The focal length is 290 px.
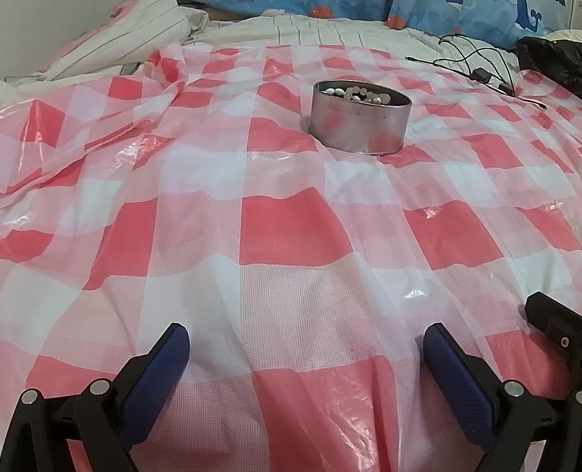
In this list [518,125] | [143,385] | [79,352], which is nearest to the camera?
[143,385]

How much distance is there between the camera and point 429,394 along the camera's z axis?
0.092 meters

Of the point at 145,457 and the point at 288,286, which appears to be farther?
the point at 288,286

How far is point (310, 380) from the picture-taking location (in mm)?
94

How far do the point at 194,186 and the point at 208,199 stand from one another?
1.7cm

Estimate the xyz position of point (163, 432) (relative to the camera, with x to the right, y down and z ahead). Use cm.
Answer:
(-5.0, 7.4, 8.4)

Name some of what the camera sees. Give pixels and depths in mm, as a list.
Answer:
- red-and-white checked plastic sheet (287, 231): 158 mm
- round silver tin (361, 116): 230 mm

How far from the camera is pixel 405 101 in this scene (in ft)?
0.856

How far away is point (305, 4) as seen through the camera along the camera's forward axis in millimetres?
812

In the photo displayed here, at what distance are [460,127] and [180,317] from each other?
0.332m

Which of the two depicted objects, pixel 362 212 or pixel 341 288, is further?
pixel 362 212

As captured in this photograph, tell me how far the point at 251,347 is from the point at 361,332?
0.143 ft

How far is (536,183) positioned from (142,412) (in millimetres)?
336

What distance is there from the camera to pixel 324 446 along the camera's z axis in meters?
0.077

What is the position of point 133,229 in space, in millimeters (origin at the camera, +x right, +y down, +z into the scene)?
(-95, -5, 156)

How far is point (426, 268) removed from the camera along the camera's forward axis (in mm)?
147

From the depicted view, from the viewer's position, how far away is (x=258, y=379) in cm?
9.5

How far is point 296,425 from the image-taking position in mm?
83
